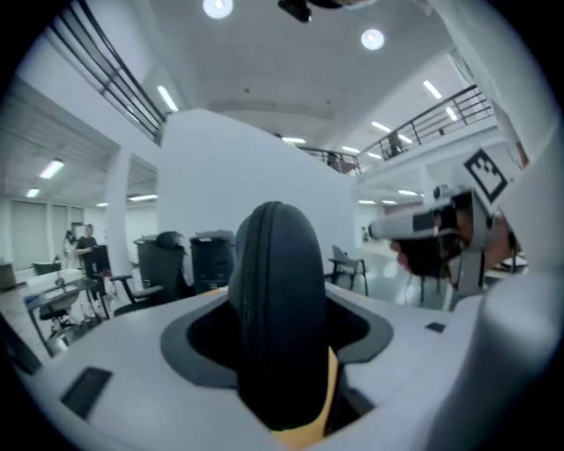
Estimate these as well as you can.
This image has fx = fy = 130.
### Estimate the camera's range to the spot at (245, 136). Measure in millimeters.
2144 mm

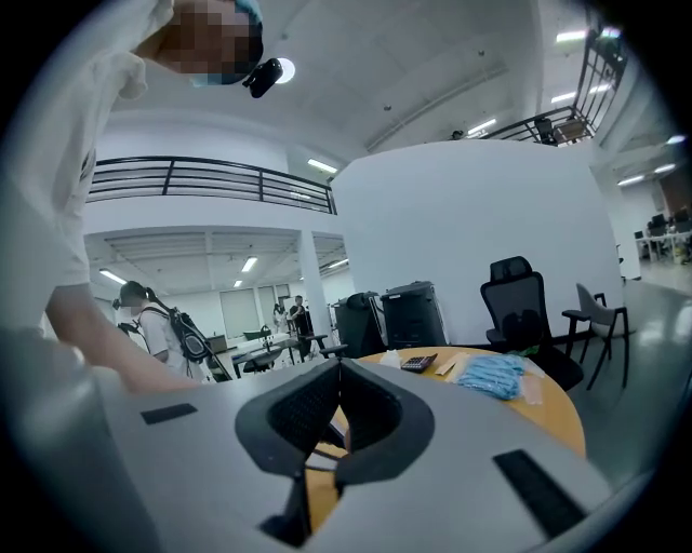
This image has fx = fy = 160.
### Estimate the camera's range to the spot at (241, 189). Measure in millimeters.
2121 mm

